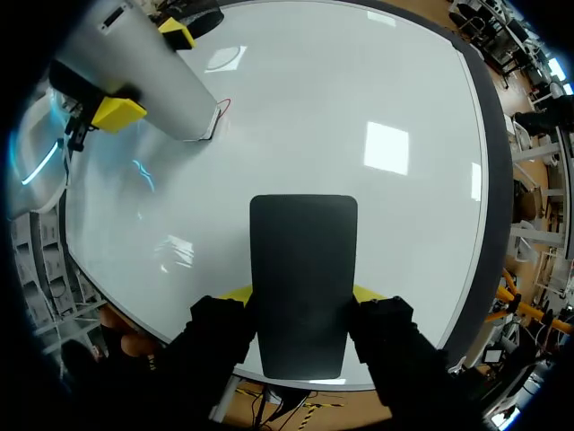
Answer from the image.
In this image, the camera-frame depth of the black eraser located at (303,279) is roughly 8.2 cm.
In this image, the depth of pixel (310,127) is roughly 16.2 cm.
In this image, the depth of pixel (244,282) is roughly 17.3 cm.
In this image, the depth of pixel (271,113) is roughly 16.4 cm.
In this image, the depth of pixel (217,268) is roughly 17.4 cm.
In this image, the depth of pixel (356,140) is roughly 16.0 cm.
